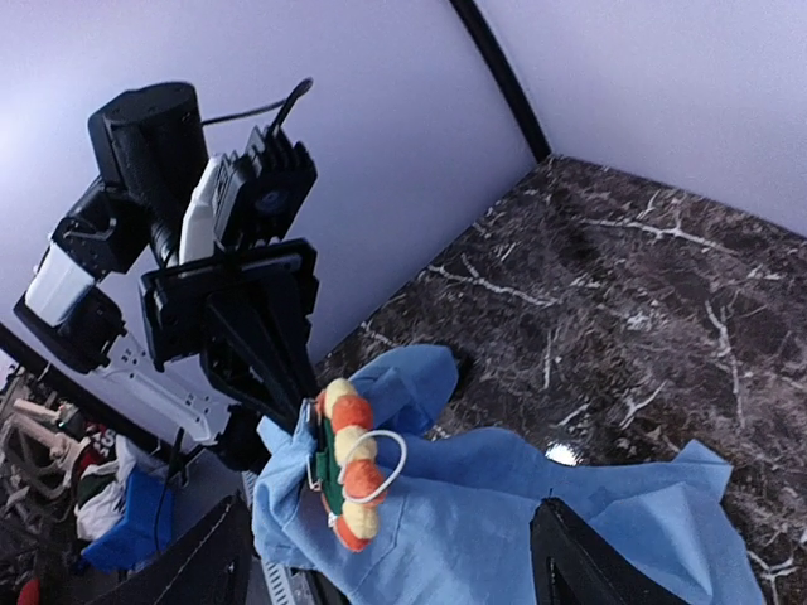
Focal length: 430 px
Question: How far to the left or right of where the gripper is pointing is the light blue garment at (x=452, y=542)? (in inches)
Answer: Right 1.2 inches

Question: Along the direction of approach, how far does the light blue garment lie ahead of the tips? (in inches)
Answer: 2.6 inches

